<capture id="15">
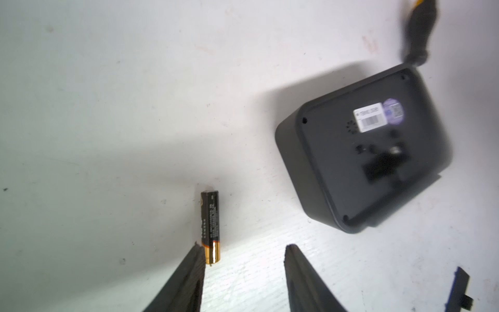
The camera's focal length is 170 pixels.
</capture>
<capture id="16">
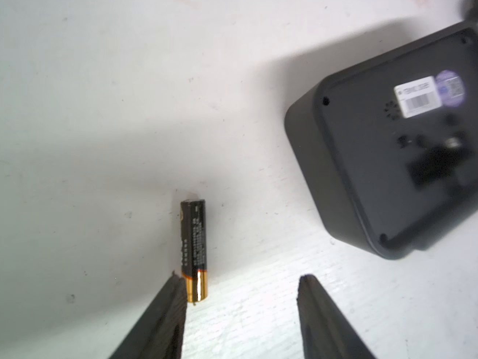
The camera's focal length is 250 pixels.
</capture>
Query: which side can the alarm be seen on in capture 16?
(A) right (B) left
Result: A
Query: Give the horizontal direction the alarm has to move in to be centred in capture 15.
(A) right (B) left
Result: B
